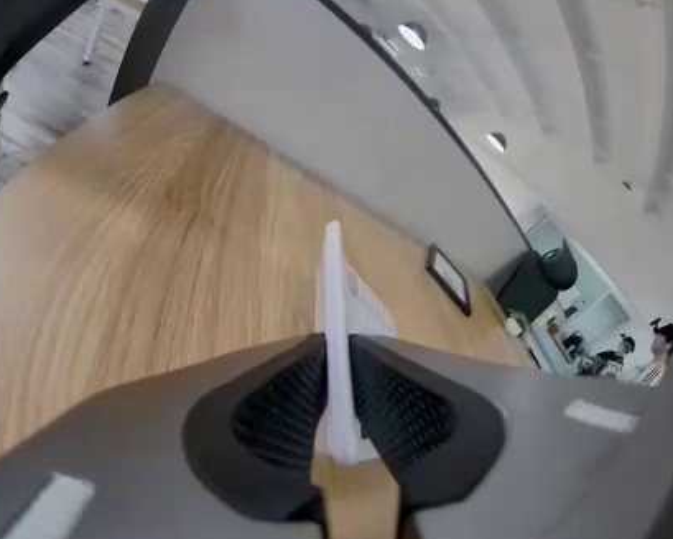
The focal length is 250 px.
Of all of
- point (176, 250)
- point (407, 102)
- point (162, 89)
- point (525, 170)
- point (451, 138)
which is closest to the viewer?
point (176, 250)

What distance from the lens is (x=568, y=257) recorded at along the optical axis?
2.971 feet

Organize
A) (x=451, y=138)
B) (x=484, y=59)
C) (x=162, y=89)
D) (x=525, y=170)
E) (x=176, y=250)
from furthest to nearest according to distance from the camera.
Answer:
(x=525, y=170) → (x=484, y=59) → (x=451, y=138) → (x=162, y=89) → (x=176, y=250)

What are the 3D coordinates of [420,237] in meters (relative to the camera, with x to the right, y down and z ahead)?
(0.238, -0.086, 0.677)

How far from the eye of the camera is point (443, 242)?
2.361 ft

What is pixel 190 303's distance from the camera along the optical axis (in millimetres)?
166

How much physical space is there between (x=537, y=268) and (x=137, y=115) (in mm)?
1374

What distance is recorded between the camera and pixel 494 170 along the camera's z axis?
542.7 centimetres

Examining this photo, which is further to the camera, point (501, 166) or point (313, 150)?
point (501, 166)

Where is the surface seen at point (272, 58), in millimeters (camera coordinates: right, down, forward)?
(-103, -319, 288)

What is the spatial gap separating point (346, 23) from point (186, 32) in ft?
0.821

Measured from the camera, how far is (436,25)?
3.626 m

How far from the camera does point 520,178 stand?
16.117 ft

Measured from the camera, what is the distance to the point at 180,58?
26.0 cm

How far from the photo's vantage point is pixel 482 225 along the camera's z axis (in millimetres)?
707

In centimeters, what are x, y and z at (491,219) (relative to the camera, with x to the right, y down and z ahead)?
(48.7, -14.2, 69.0)

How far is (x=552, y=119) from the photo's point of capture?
146.77 inches

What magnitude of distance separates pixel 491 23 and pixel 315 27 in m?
5.189

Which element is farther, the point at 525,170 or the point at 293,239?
the point at 525,170

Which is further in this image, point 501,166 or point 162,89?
point 501,166

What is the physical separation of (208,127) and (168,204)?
7.32 inches

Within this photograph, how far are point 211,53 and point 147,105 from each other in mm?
137

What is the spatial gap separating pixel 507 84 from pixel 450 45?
1.673 m
